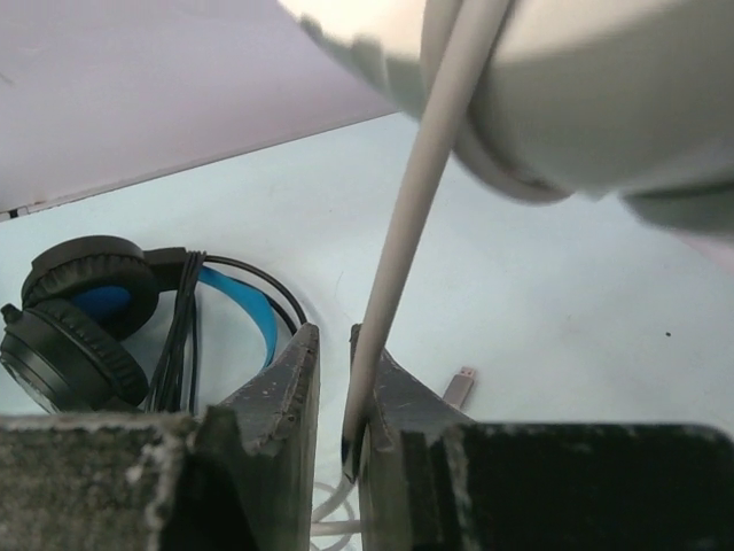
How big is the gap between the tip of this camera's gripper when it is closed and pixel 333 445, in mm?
256

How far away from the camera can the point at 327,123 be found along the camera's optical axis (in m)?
0.750

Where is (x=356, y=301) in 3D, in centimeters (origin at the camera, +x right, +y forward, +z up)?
(-1.1, 47.5, -2.5)

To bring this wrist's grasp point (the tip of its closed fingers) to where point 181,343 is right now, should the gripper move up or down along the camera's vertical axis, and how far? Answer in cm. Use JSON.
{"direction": "down", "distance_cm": 3.2}

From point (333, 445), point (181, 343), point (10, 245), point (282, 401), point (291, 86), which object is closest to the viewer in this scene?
point (282, 401)

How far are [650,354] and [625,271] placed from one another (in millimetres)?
106

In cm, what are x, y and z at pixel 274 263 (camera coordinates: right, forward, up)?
(-9.4, 49.7, 1.2)

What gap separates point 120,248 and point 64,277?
0.046m

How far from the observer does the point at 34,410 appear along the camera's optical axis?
0.366 metres

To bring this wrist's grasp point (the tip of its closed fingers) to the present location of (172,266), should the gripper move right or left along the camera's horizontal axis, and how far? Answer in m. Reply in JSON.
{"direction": "left", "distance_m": 0.154}

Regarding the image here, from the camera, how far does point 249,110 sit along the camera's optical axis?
2.174 feet

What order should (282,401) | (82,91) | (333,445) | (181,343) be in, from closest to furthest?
(282,401), (181,343), (333,445), (82,91)

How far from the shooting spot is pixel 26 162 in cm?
54.3

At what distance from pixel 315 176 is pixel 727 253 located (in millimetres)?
467

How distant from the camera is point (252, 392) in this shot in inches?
3.64

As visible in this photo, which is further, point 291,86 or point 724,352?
point 291,86

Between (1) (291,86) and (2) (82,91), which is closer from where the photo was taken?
(2) (82,91)

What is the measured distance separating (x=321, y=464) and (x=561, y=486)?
36.2 cm

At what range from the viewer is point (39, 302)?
0.331 meters

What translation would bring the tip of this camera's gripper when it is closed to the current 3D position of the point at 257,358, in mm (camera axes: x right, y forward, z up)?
(-84, 271, -53)

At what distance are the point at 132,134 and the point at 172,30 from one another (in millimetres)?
135

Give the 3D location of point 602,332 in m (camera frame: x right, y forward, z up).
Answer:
(0.224, 0.485, -0.054)

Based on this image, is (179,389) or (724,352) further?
(724,352)

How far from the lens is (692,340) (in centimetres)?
49.0

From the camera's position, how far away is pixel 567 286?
0.520 m

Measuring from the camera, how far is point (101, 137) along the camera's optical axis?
22.50 inches

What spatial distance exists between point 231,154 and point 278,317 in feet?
1.070
